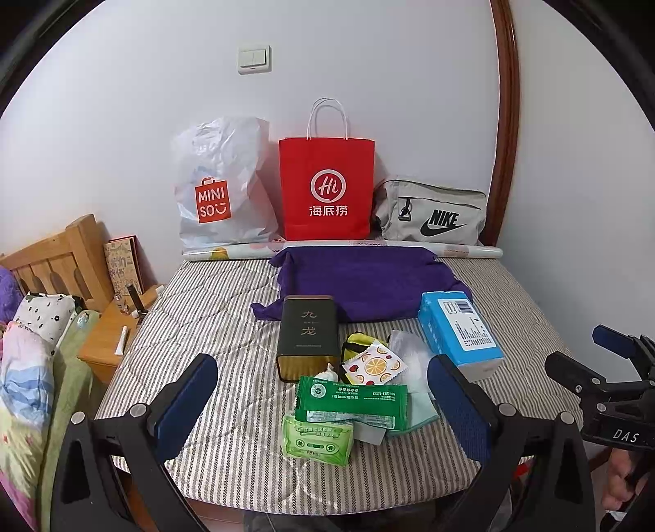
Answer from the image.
- Say the depth of the spot at (135, 299). In centimeters, please. Return JSON.
- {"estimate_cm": 63.0}
- Kindly provide the distance between the spot at (344, 331) and the spot at (190, 359). In centimeters, please. Return JSON.
- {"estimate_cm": 25.8}
- Going by depth from the camera, is the spot at (413, 109) the nearer one relative to the spot at (240, 335)? Return JSON.
- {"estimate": false}
- Say how far the spot at (479, 320) is from the spot at (240, 335). In centimeters, please. Return JSON.
- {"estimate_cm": 39.1}
- The spot at (446, 183) is how far from the spot at (413, 109)? In centimeters, please. Return JSON.
- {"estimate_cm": 26.7}
- Which is farther from the spot the photo was taken from, the spot at (344, 331) or the spot at (446, 183)? Return JSON.
- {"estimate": "spot at (446, 183)"}
